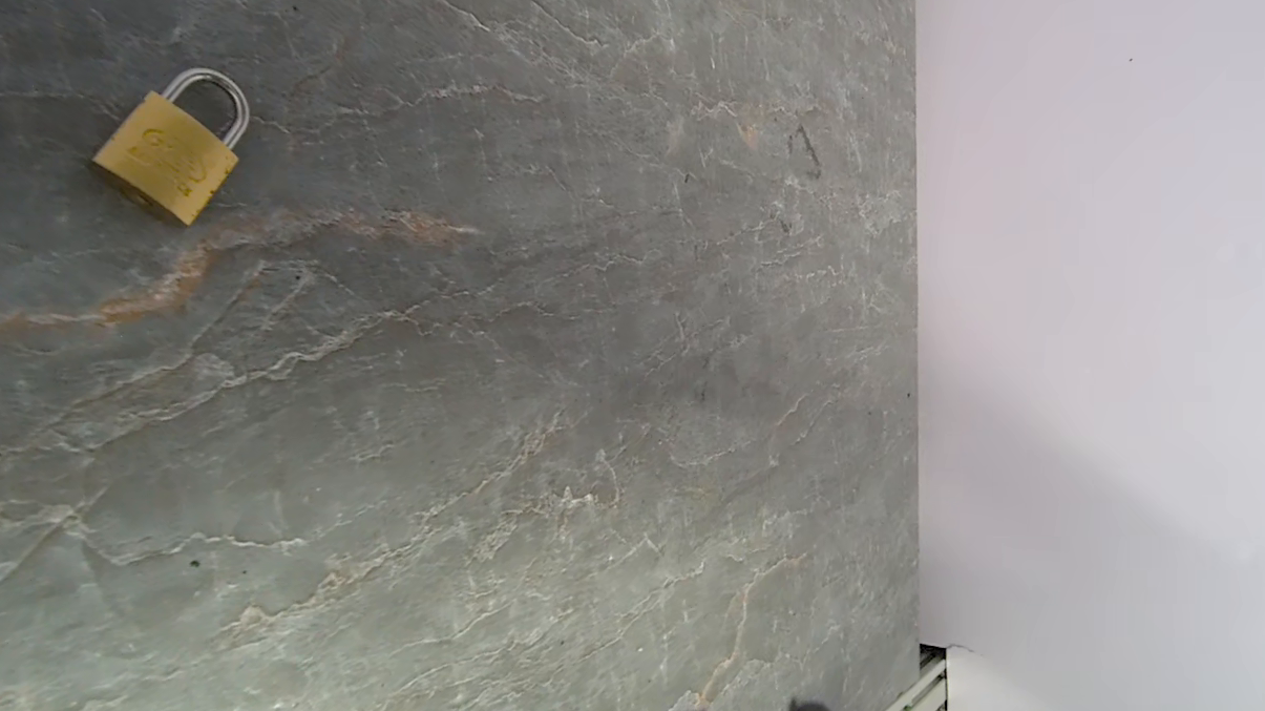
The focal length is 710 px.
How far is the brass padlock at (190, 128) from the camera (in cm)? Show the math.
Physical size ≈ 4.3 cm
Edges: (138, 196), (230, 78)
Size in the image = √((230 − 138)² + (196 − 78)²) = 150 px
Depth = focal length × physical size / size in the image = 710 × 4.3 / 150 = 20.4 cm
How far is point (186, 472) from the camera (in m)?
0.201
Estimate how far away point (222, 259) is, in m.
0.210
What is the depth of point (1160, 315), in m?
0.629
